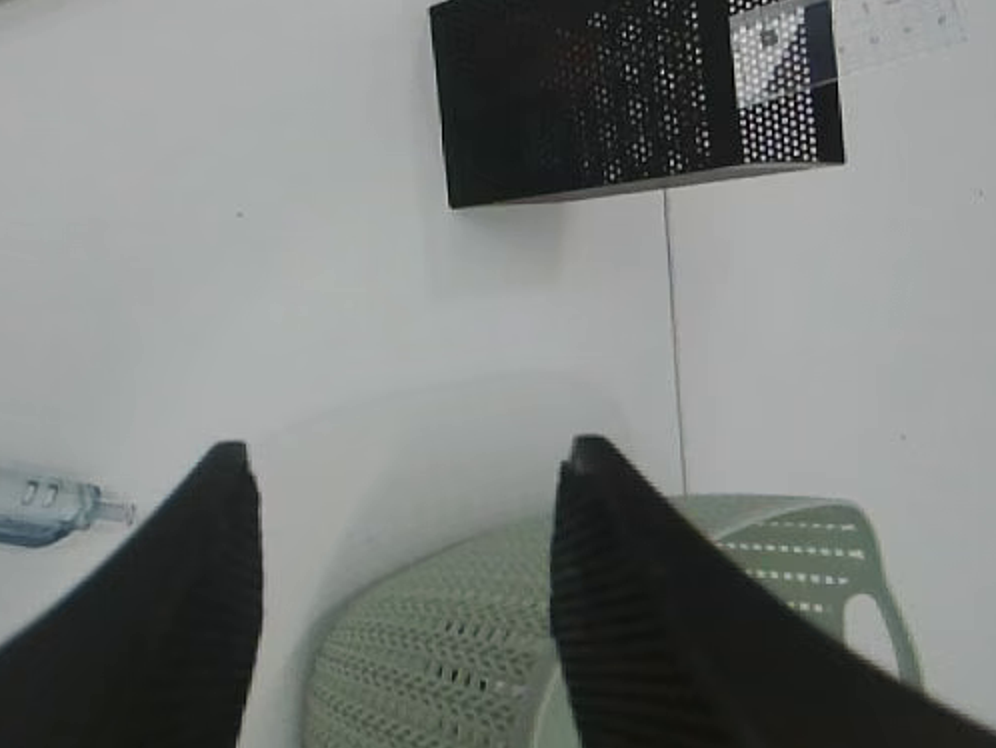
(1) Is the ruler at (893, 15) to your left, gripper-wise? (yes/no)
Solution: no
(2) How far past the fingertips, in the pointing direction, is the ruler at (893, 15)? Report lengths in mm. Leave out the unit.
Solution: 208
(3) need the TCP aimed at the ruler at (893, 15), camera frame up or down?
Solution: up
